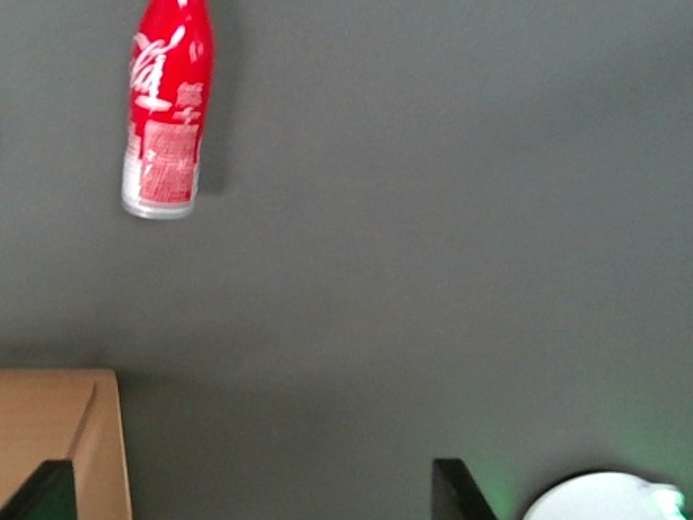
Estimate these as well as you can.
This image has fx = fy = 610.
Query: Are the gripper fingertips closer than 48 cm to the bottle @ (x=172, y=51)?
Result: yes
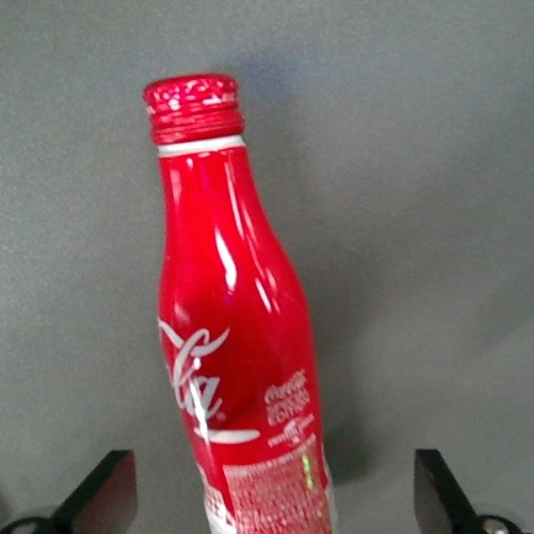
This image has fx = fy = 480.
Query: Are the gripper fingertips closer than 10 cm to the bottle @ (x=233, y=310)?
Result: yes
